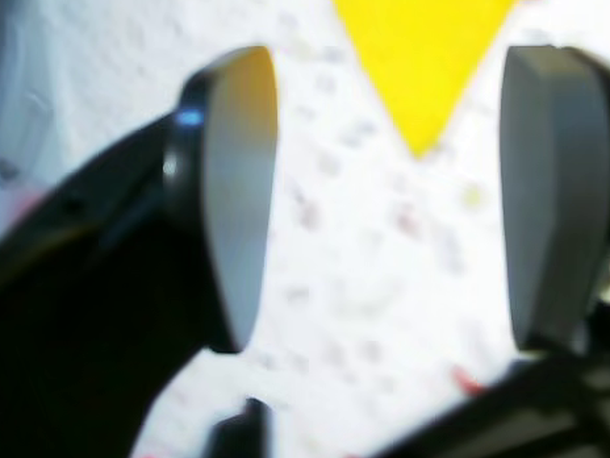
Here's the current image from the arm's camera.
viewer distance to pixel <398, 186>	24.6 cm
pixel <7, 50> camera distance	80.4 cm
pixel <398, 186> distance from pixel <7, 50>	68.2 cm
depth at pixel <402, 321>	25.0 cm
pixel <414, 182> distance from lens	23.9 cm
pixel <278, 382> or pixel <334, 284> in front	pixel <334, 284>
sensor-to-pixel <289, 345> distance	32.1 cm
